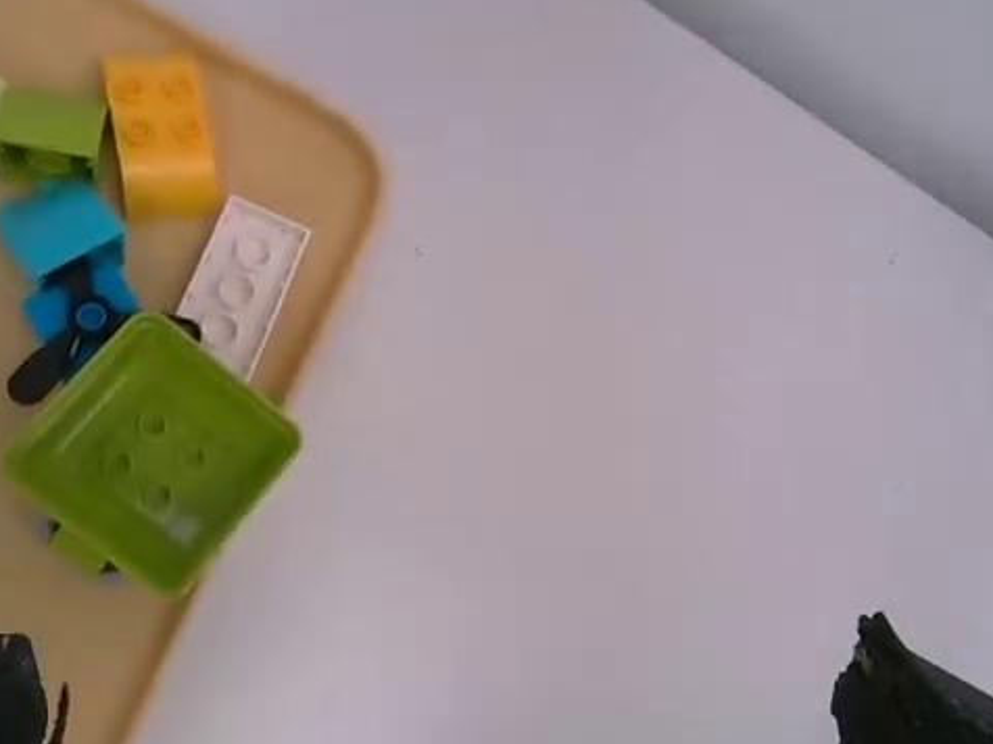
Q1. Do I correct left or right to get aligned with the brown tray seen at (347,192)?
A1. left

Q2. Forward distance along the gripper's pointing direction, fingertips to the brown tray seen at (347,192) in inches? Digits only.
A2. 10.1

